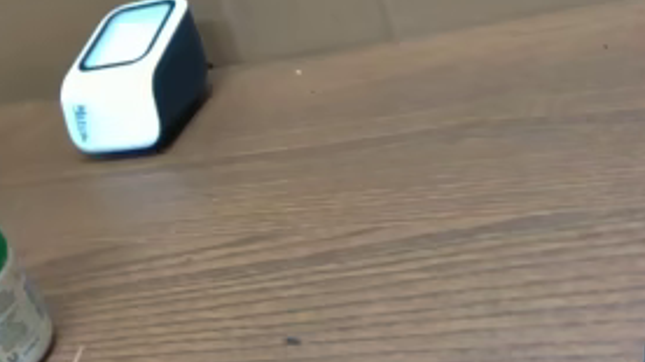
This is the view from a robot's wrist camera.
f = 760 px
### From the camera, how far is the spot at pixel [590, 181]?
409 millimeters, roughly.

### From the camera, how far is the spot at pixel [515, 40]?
570 millimeters, roughly.

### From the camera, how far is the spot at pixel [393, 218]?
435 millimeters, roughly.

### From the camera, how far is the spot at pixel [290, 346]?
374 millimeters, roughly.

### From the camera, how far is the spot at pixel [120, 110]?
575 millimeters, roughly.

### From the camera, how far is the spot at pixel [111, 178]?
578 millimeters, roughly.

